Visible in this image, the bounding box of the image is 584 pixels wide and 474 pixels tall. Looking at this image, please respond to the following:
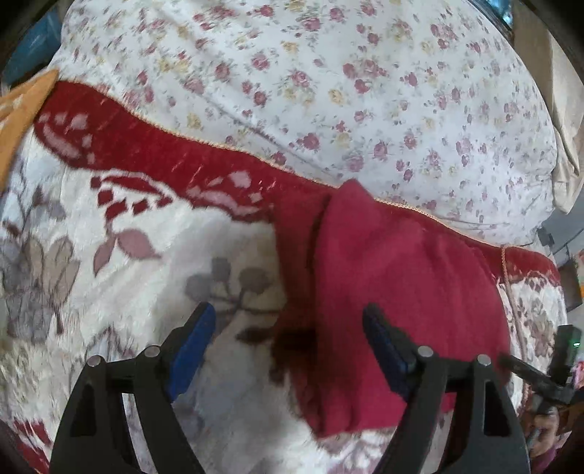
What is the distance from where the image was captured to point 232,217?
212 mm

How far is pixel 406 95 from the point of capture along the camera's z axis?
25.7 cm

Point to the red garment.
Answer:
(402, 284)

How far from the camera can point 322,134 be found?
0.286 meters

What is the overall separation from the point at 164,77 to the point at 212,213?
0.235 m

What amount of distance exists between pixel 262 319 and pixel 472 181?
47.0 centimetres

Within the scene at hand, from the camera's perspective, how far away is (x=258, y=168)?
284 mm

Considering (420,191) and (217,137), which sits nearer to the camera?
(217,137)

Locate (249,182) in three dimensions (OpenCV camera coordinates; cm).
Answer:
(-4.5, -7.1, 25.1)

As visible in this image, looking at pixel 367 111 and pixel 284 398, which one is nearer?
pixel 284 398

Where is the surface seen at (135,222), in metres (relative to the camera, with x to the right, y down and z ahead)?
(-0.154, -0.021, 0.187)

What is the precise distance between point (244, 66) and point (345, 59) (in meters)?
0.146

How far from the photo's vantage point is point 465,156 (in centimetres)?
31.2

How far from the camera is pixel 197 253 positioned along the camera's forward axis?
173mm

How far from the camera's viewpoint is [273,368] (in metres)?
0.144

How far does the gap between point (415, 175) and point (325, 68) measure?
0.225 meters

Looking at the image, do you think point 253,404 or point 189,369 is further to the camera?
point 253,404

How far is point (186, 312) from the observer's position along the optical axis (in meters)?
0.143
